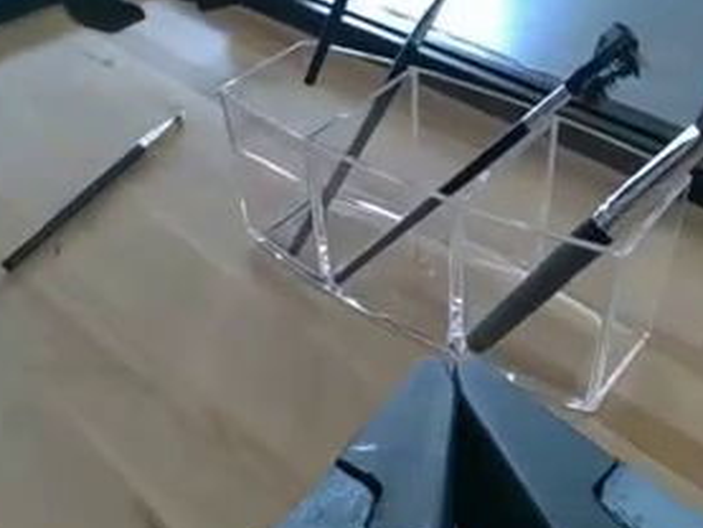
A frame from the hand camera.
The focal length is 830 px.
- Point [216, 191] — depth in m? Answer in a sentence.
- From the viewpoint of this photo, point [216, 191] is 0.426 meters away.
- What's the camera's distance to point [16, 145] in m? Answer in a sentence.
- From the lens, point [16, 145] is about 0.471 meters away.
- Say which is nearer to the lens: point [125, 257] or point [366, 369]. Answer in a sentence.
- Of point [125, 257] and point [366, 369], the camera is closer to point [366, 369].
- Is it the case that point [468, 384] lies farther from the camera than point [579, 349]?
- No
